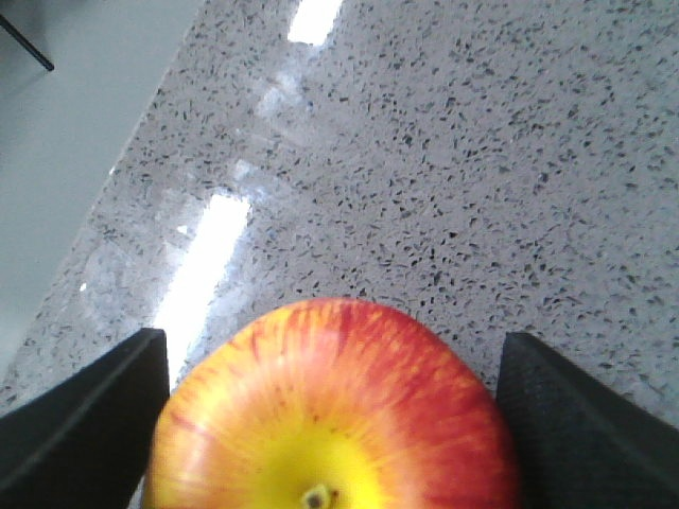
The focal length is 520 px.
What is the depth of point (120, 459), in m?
0.097
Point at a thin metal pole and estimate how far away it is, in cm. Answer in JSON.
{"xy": [5, 23], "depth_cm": 126.2}
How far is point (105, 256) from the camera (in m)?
0.174
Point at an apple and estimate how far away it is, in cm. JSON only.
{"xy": [335, 405], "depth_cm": 8.7}
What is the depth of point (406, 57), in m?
0.189
